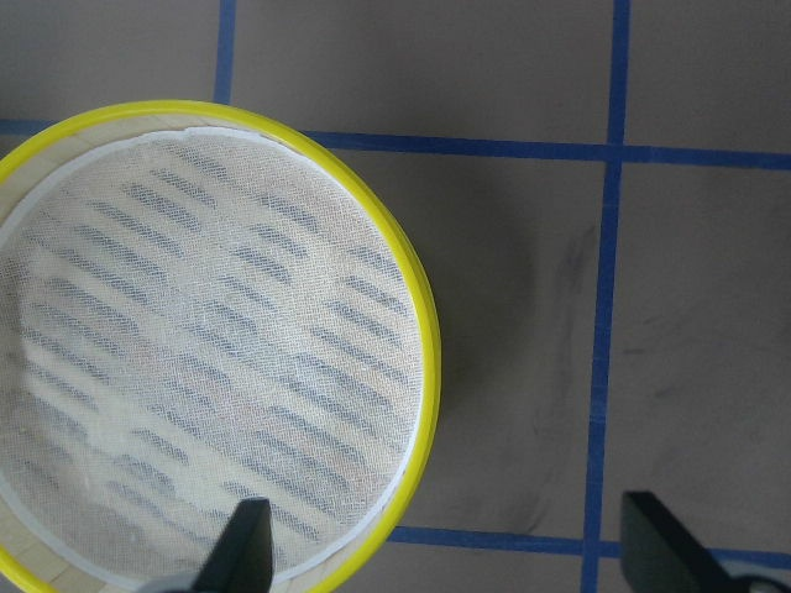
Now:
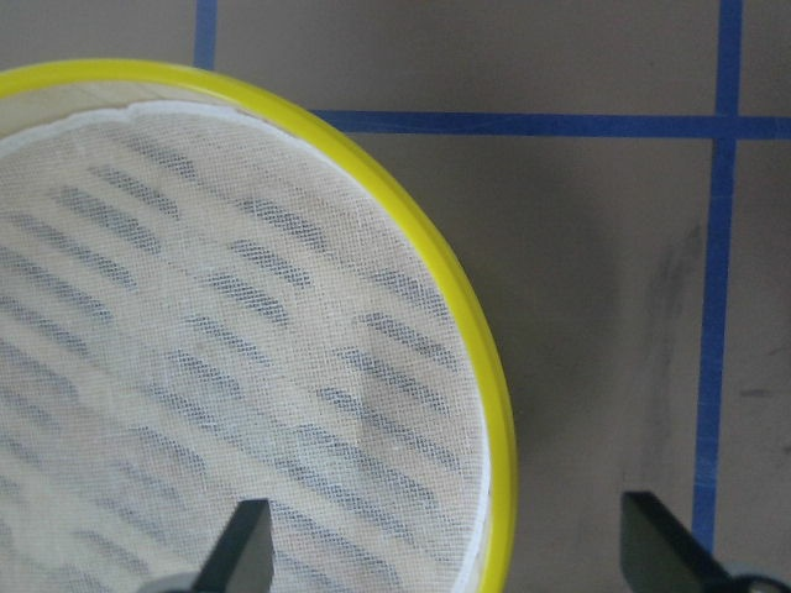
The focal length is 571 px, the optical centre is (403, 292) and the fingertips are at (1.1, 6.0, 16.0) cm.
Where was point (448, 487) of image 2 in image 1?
[400, 395]
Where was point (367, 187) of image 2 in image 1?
[348, 189]
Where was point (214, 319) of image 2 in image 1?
[239, 278]
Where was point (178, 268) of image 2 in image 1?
[214, 242]
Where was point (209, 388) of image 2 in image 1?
[234, 326]
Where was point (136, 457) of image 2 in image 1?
[181, 374]
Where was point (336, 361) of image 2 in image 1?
[324, 308]
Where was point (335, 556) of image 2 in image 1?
[320, 445]
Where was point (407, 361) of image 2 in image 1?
[372, 309]
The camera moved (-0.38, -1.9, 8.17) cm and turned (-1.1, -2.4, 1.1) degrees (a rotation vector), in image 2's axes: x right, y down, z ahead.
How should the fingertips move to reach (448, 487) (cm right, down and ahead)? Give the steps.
Match in image 1: (400, 395)
Lens distortion: small
Without the rotation = (400, 395) rotated by (1.1, 2.4, -1.1) degrees = (426, 384)
Shift in y = 384 - 487 = -103 px
Pixels from centre = 384 - 292 = 92 px
Depth = (focal length × move down - pixels from centre × move ahead) / shift = (571 × (-1.9) - 92 × 8.17) / (-103) = (-1084.9 - 751.64) / (-103) = -1836.54 / (-103) = 17.8 cm
Right of the camera = (x - centre x) × depth / focal length = (448 - 403) × 17.8 / 571 = 1.4 cm
Down from the camera = (y - centre y) × depth / focal length = (487 - 292) × 17.8 / 571 = 6.1 cm
From the fingertips = (right, down, depth) - fingertips = (1.4, 6.1, 17.8) - (1.1, 6.0, 16.0) = (0.3, 0.1, 1.8) cm
Would closing now pinch that exact spot? no
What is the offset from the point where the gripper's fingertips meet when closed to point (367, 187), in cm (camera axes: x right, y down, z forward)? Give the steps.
Match in image 1: (348, 189)
Lens distortion: small
Without the rotation = (348, 189) rotated by (1.1, 2.4, -1.1) degrees = (370, 179)
Shift in y = 179 - 187 = -8 px, too small to triangulate
Depth ≈ 16.1 cm
Right of the camera = (x - centre x) × depth / focal length = (367 - 403) × 16.1 / 571 = -1.0 cm
Down from the camera = (y - centre y) × depth / focal length = (187 - 292) × 16.1 / 571 = -3.0 cm
From the fingertips = (right, down, depth) - fingertips = (-1.0, -3.0, 16.1) - (1.1, 6.0, 16.0) = (-2.1, -9.0, 0.1) cm
Would closing now pinch that exact spot? no
